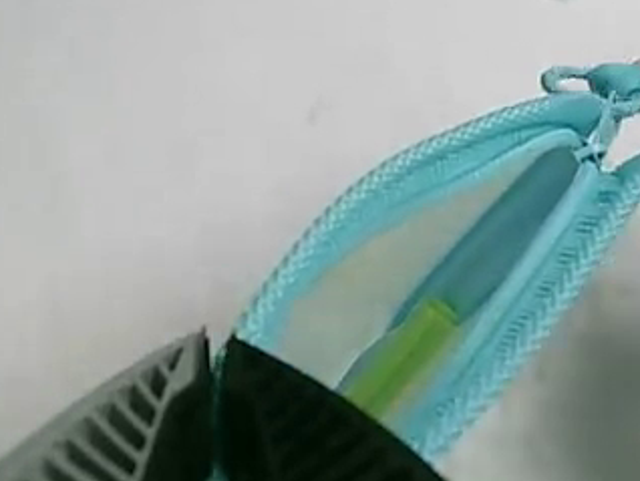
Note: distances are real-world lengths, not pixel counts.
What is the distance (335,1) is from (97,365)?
182mm

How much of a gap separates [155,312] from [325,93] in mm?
113

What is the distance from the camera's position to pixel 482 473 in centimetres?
31.2

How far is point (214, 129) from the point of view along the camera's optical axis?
37.4cm

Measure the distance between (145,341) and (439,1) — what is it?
0.607 feet

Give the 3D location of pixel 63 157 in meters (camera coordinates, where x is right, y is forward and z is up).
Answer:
(-0.109, 0.380, 0.035)

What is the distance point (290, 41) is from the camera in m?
0.39

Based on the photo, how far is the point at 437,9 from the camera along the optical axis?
0.38 metres

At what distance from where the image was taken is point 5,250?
368 mm

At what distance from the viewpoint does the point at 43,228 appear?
1.211 feet

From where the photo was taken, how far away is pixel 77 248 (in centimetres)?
36.3

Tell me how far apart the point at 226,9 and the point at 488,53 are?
11.6 cm

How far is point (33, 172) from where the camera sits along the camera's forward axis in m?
0.38

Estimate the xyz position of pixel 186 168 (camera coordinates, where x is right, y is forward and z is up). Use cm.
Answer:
(-5.5, 37.0, 3.0)

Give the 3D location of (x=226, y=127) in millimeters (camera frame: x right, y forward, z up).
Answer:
(-39, 374, 47)

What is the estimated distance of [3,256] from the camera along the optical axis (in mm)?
367

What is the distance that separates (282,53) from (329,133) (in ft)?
0.15
